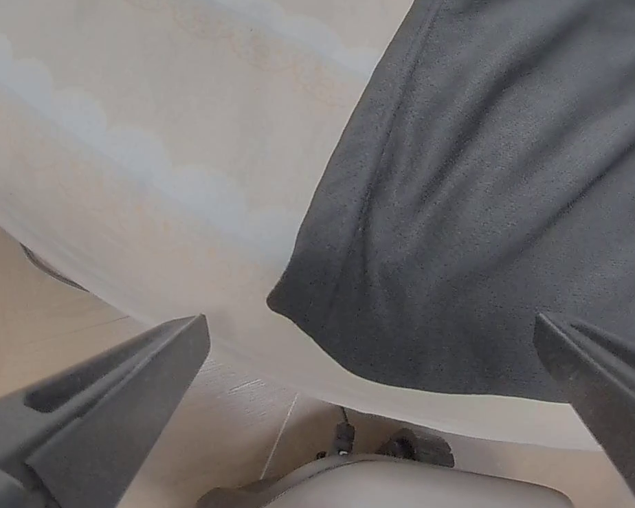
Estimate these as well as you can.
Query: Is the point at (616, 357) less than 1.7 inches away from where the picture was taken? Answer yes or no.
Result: no
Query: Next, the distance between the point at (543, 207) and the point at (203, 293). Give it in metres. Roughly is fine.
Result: Close to 0.13 metres.
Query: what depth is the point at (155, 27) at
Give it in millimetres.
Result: Close to 117 millimetres.
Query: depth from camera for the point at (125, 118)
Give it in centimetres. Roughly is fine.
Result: Its depth is about 11 centimetres.
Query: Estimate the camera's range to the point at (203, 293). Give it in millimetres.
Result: I'd estimate 127 millimetres.
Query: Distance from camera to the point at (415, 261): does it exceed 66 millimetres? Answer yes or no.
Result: yes
